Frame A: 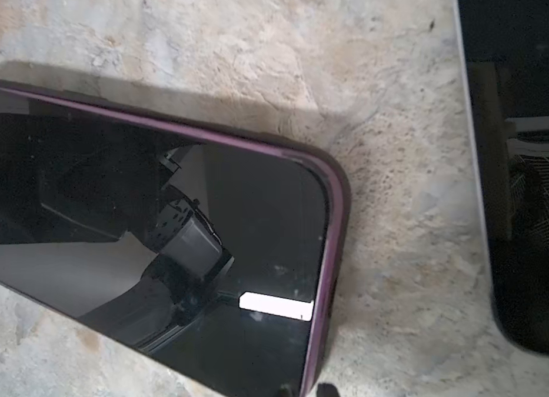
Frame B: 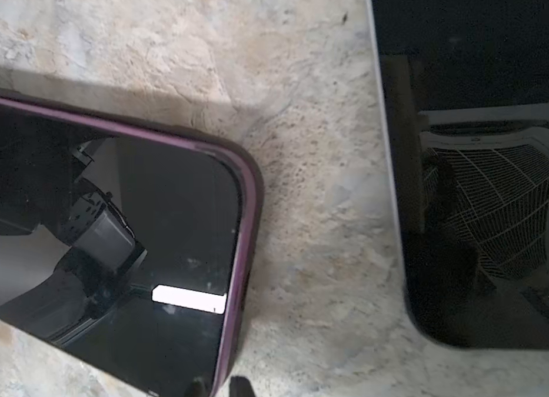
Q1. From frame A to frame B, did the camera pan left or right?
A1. Right.

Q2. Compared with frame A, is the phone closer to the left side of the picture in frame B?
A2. Yes.

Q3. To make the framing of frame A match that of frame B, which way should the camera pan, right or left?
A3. Right.

